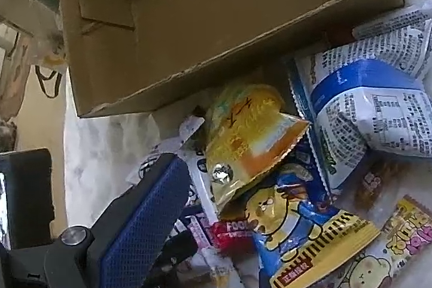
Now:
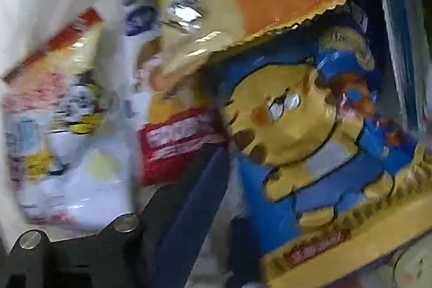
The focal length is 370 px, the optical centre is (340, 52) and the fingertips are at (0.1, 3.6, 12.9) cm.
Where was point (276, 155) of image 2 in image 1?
[269, 229]
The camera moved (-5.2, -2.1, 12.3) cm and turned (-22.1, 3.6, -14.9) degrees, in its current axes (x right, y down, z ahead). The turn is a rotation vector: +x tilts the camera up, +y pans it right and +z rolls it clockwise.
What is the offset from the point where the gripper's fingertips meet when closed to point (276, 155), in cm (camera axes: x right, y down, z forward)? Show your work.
Match in image 1: (269, 229)
Lens distortion: too large to triangulate
Depth by eye ≈ 10.7 cm
Right of the camera = (x - centre x) · depth / focal length = (276 - 340) · 10.7 / 370 = -1.9 cm
Down from the camera = (y - centre y) · depth / focal length = (155 - 52) · 10.7 / 370 = 3.0 cm
From the fingertips = (right, down, depth) - fingertips = (-1.9, 3.0, 10.7) - (0.1, 3.6, 12.9) = (-2.0, -0.6, -2.2) cm
Between the fingers? maybe
